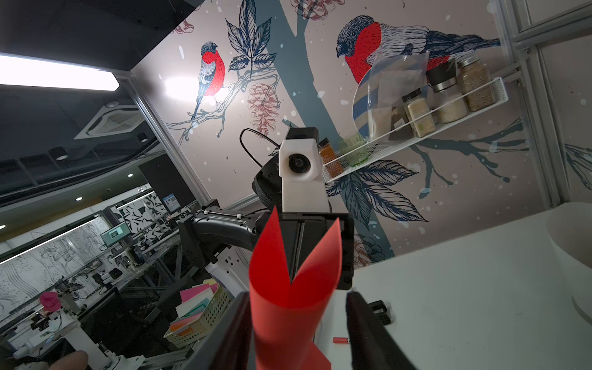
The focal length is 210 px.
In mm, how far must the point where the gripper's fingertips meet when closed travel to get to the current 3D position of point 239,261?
443

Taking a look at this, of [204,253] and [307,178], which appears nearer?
[307,178]

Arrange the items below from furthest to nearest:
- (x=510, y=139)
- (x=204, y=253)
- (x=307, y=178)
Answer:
(x=510, y=139) → (x=204, y=253) → (x=307, y=178)

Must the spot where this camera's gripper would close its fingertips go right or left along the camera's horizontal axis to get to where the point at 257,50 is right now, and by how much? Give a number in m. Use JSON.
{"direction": "left", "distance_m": 0.123}

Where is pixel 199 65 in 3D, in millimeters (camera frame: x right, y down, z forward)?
(-326, -364, 690)

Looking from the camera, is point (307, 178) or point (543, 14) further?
point (543, 14)

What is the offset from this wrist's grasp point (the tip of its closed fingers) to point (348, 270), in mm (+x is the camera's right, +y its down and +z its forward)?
(48, 28, 104)

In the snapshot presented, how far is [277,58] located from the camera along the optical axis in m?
0.647

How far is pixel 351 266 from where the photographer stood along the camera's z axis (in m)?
0.203

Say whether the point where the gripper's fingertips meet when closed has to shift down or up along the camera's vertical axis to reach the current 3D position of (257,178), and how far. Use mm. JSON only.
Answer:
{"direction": "up", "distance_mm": 56}

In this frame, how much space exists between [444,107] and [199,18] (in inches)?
29.18

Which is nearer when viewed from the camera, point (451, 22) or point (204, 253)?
point (204, 253)

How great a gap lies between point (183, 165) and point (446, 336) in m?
0.907

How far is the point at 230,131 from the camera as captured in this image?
74.5 centimetres

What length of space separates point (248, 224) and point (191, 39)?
2.087ft

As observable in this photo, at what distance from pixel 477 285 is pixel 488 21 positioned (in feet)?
1.970

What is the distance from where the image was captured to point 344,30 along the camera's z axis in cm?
58.9

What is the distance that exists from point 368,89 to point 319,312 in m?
0.538

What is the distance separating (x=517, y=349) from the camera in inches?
14.25

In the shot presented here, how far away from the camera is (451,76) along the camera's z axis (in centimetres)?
48.9

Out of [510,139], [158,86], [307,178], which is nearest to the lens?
[307,178]

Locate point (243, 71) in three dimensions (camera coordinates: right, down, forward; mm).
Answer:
(-175, -337, 677)

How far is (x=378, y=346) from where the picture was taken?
0.060m

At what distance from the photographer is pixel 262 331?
0.076m

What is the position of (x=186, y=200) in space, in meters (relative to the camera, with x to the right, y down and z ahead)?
(-0.501, 0.075, 0.941)

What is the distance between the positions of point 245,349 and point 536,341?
554 millimetres

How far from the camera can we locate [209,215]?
1.370 ft
